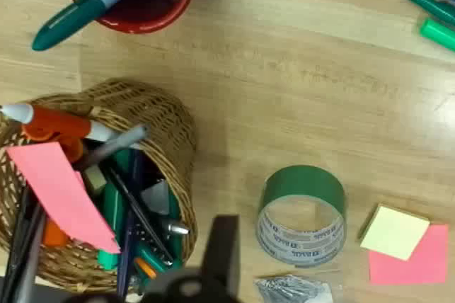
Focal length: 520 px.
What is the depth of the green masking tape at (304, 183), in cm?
49.9
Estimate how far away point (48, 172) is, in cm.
34.9
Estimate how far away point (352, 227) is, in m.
0.51
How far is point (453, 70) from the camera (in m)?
0.42
